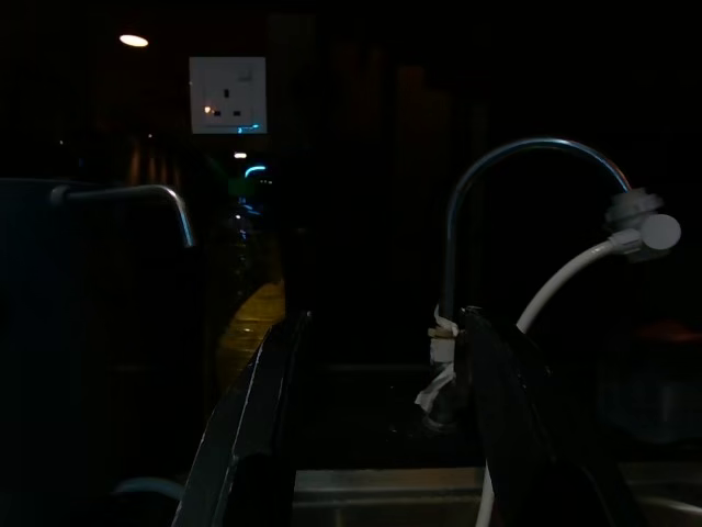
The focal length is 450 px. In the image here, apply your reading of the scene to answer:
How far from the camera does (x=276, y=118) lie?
18.49 inches

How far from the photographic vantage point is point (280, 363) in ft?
0.272

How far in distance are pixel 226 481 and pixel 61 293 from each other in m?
0.282

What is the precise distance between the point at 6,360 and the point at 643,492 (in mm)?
512

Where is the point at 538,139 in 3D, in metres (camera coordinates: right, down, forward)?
(0.163, -0.099, 0.380)

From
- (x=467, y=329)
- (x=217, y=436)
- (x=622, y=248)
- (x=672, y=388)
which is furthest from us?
(x=672, y=388)

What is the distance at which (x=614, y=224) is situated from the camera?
1.182ft

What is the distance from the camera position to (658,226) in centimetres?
32.9

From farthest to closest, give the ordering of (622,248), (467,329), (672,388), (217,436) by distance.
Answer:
(672,388) > (622,248) > (467,329) > (217,436)

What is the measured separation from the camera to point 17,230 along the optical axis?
269 mm

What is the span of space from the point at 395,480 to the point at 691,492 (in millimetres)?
265

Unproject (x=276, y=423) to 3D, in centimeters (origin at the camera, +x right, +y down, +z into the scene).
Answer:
(-1.2, 2.7, 7.1)

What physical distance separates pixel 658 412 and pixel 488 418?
1.499 feet

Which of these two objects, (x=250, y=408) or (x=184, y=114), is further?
(x=184, y=114)

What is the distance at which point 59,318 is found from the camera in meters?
0.285

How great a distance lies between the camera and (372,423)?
458 mm

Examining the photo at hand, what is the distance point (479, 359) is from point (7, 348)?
296mm

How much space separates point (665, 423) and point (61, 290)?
1.764ft

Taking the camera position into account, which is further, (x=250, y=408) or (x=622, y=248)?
(x=622, y=248)

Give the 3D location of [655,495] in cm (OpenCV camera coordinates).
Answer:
(27.2, 21.5, 38.8)

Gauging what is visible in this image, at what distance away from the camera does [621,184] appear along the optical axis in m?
0.361

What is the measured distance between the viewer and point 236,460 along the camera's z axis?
0.064 m

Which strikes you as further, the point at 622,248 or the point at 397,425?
the point at 397,425
